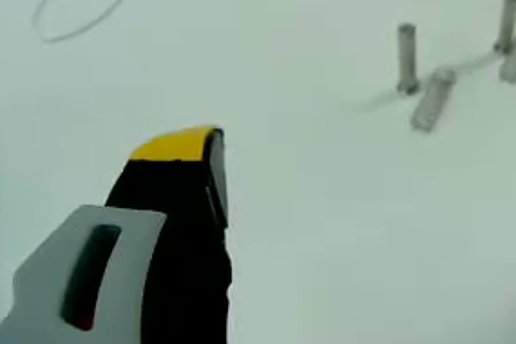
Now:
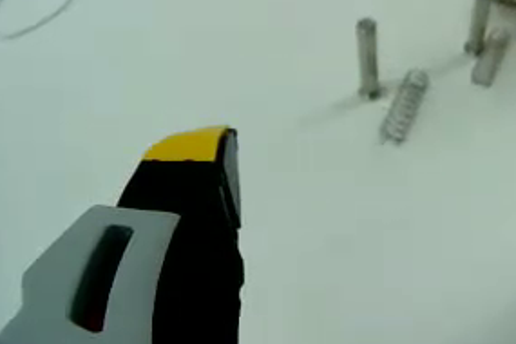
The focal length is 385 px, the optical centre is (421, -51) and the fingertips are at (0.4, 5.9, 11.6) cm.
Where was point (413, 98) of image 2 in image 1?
[441, 93]
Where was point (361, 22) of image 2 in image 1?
[401, 27]
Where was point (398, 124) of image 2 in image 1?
[426, 119]
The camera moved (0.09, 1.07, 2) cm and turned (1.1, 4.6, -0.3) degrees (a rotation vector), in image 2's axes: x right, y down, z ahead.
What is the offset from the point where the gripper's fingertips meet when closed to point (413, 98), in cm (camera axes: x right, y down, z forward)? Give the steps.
In image 1: (441, 93)
Lens distortion: small
Without the rotation = (441, 93) rotated by (-1.1, -4.6, 0.3) degrees = (409, 101)
Parallax in x = 409 − 413 = -4 px, too small to triangulate
Depth ≈ 23.6 cm
Right of the camera ≈ -0.5 cm
Down from the camera ≈ 9.6 cm
From the fingertips = (right, down, depth) − fingertips = (-0.5, 9.6, 23.6) − (0.4, 5.9, 11.6) = (-0.9, 3.7, 12.0) cm
Between the fingers? no
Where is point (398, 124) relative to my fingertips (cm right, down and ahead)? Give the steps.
In image 1: (426, 119)
Lens distortion: too large to triangulate
Depth ≈ 21.5 cm
Right of the camera ≈ -1.4 cm
Down from the camera ≈ 10.6 cm
From the fingertips = (right, down, depth) − fingertips = (-1.4, 10.6, 21.5) − (0.4, 5.9, 11.6) = (-1.8, 4.7, 9.9) cm
Between the fingers? no
